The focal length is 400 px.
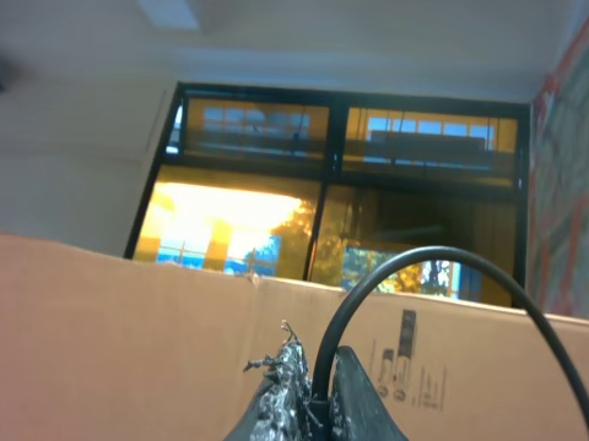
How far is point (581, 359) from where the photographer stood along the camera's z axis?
19.79 inches

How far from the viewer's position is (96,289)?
71.6cm

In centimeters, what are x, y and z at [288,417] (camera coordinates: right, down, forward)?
(-0.1, 3.0, 6.1)

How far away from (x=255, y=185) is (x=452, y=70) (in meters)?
1.534

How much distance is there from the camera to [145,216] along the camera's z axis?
3.048 meters

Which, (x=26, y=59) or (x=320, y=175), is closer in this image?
(x=320, y=175)

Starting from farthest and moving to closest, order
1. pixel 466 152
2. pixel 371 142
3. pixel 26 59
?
pixel 26 59, pixel 371 142, pixel 466 152

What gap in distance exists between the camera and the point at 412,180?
262.6 cm

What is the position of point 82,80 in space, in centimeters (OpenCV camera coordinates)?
(-176.4, -118.1, 347.0)

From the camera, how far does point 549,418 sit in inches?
18.78

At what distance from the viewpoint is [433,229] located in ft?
8.219

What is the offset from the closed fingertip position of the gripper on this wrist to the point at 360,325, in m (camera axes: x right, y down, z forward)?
(0.089, 0.119, 0.484)

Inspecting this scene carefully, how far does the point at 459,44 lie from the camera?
227.1 cm

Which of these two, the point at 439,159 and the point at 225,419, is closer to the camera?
the point at 225,419

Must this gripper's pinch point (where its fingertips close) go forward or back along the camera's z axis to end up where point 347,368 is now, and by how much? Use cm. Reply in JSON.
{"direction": "back", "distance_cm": 1.7}

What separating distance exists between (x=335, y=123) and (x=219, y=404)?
2532 mm

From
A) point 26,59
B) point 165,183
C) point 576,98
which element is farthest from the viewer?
point 26,59

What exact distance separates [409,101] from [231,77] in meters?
1.357

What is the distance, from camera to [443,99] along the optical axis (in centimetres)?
271.1

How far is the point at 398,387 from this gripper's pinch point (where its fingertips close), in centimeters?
50.5

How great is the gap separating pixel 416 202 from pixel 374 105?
2.606 feet

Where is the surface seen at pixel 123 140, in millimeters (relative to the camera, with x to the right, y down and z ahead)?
(-1326, -630, 3218)

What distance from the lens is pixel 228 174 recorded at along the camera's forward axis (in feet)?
9.865

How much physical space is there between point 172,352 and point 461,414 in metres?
0.436

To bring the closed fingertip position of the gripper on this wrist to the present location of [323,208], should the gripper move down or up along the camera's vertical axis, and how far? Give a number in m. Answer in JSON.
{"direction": "up", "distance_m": 0.116}

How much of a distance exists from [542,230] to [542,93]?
931 millimetres

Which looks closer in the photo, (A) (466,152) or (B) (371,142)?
(A) (466,152)
